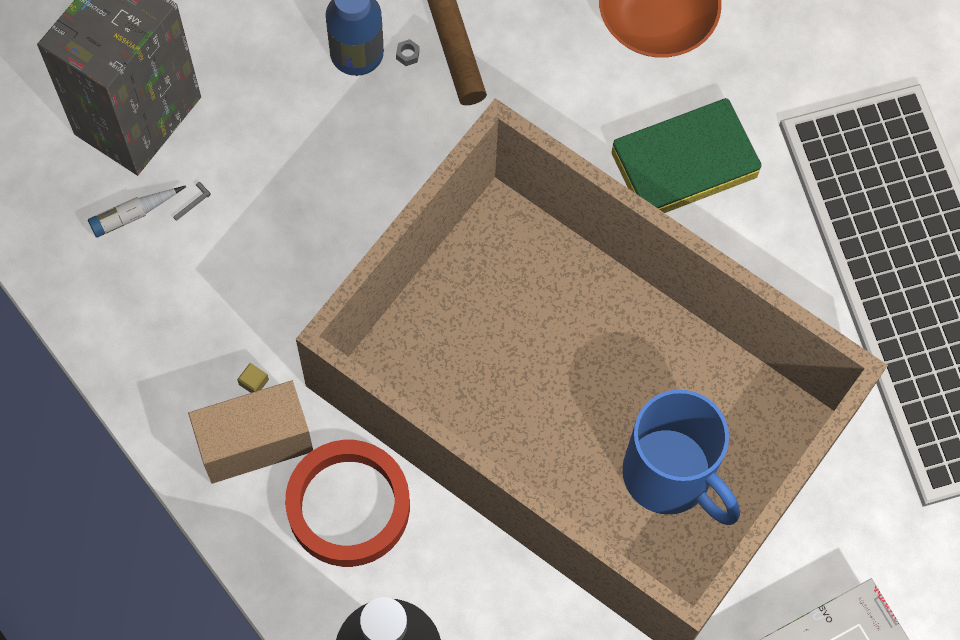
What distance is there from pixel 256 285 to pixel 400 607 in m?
0.47

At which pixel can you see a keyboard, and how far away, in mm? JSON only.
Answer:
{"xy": [894, 261], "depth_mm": 1671}

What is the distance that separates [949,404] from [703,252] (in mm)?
254

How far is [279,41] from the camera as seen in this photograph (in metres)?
1.75

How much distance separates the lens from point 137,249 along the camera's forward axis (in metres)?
1.68

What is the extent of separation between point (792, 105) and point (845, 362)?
0.968 feet

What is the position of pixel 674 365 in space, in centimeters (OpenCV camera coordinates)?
(16.3, 3.8, 165.1)

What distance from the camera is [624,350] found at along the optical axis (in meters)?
1.65

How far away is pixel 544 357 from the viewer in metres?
1.65

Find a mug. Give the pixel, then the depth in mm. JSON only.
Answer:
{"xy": [679, 450], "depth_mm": 1621}

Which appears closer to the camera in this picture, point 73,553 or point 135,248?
point 135,248

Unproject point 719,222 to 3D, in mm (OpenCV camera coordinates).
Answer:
(206, -84, 1698)

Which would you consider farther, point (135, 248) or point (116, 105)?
point (135, 248)

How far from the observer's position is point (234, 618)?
8.251ft

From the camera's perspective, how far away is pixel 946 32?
5.789 ft

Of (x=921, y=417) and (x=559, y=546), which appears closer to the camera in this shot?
(x=559, y=546)

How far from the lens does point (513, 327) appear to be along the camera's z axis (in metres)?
1.66

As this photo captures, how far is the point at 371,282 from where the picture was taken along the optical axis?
5.139 feet

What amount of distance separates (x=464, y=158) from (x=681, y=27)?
0.29 m
